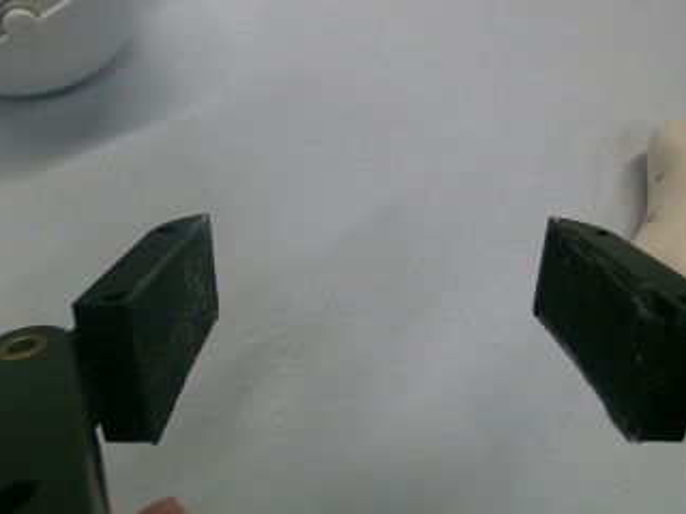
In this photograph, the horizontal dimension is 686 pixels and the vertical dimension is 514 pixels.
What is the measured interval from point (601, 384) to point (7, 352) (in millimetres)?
100

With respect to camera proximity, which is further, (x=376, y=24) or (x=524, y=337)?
(x=376, y=24)

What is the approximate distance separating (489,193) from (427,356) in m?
0.073

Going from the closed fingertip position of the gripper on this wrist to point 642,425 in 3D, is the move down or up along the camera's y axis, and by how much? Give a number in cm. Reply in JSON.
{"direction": "down", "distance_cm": 3.3}

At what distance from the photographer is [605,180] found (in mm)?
198

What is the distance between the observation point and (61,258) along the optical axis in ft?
0.506

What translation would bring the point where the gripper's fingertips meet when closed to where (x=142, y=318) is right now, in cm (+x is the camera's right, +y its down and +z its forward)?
(-3.8, 1.4, -3.2)

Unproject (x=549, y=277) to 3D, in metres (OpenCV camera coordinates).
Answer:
(0.046, 0.004, 0.102)

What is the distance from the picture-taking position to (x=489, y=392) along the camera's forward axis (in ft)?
0.509

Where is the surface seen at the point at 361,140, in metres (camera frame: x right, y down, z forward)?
(0.007, -0.047, 0.188)

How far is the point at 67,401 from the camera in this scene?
61 millimetres

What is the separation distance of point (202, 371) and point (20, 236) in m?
0.077

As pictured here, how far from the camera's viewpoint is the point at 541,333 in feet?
0.545

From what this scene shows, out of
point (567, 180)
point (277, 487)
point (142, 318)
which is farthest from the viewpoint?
point (567, 180)

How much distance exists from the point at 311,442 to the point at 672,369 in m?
0.101

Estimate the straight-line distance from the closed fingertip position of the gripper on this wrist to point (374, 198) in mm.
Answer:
73

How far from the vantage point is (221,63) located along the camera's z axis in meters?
0.194

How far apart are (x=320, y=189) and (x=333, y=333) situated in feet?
0.182

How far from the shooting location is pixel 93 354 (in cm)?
7.3

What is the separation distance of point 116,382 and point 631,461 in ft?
0.527

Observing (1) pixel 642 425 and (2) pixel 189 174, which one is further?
(2) pixel 189 174

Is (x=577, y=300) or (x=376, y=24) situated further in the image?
(x=376, y=24)

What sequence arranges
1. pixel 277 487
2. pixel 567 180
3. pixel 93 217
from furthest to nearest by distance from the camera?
pixel 567 180
pixel 93 217
pixel 277 487

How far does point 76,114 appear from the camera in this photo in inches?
6.92

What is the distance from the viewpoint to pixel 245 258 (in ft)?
0.532

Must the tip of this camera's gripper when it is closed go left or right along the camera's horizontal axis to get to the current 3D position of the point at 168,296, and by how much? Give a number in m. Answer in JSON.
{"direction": "left", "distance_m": 0.038}

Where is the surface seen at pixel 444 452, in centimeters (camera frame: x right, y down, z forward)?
(3.2, 6.2, 14.6)
